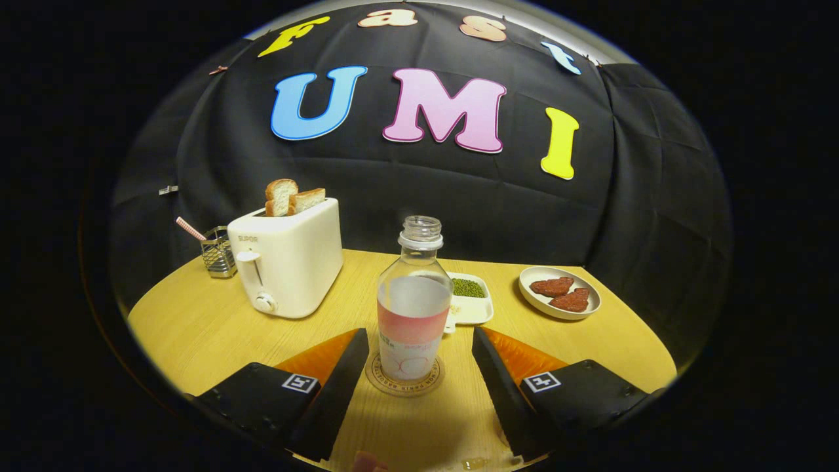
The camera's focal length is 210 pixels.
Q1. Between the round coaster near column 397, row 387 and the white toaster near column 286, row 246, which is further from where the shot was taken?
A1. white toaster

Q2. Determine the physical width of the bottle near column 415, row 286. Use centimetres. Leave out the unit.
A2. 5.0

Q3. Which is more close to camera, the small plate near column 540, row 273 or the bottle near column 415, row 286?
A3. bottle

